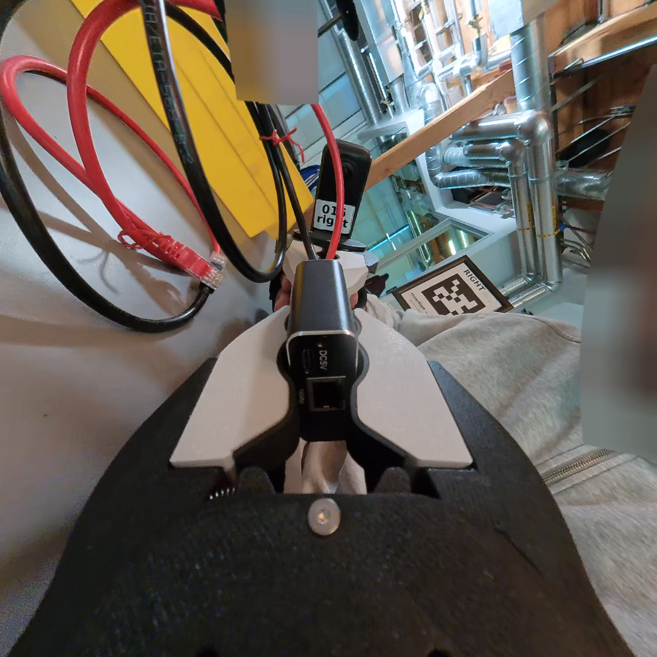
> depth of the surface at (242, 243)
(in cm)
34.3 cm.
> Compute the depth of the surface at (388, 532) in camera coordinates. (in cm)
4.8 cm.
> Let me know the depth of the surface at (140, 475). (in cm)
6.0 cm.
> Determine whether the surface at (514, 255) or the surface at (356, 396) is closer to the camera.
The surface at (356, 396).
